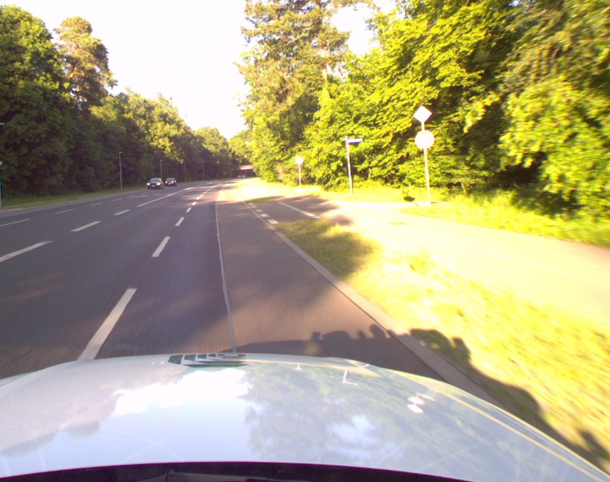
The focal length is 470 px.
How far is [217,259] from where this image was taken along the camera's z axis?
868 centimetres

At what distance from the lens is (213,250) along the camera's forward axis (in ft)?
31.8

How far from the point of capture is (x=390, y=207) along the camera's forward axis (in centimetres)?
2052

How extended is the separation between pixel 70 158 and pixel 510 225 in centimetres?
4743

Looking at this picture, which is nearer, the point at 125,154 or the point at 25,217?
the point at 25,217

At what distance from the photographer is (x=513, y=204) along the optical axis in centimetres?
1571

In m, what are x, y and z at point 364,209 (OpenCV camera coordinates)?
(2.15, -1.27, 19.75)

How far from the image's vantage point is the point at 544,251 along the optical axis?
9.63 metres

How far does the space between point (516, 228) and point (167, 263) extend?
8455 millimetres

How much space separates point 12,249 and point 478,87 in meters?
25.0

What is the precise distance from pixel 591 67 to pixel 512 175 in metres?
15.2

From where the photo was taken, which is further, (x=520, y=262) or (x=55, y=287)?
(x=520, y=262)

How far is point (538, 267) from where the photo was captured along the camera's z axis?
322 inches

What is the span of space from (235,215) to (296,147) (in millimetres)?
33026

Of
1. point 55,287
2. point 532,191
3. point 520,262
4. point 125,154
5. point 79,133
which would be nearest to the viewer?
point 55,287

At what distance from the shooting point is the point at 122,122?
222 ft

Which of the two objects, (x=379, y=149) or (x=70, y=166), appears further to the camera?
(x=70, y=166)

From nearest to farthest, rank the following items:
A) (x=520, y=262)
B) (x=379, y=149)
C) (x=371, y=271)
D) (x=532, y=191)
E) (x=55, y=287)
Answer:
(x=55, y=287) → (x=371, y=271) → (x=520, y=262) → (x=532, y=191) → (x=379, y=149)

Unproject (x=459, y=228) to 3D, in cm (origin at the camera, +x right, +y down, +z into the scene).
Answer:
(370, -39, 1317)

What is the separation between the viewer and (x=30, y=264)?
7.74m

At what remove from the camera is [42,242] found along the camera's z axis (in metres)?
10.3

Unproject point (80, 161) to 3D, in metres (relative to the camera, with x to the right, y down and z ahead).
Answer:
(-27.69, -9.29, 53.47)

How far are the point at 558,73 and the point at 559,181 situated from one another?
349 centimetres
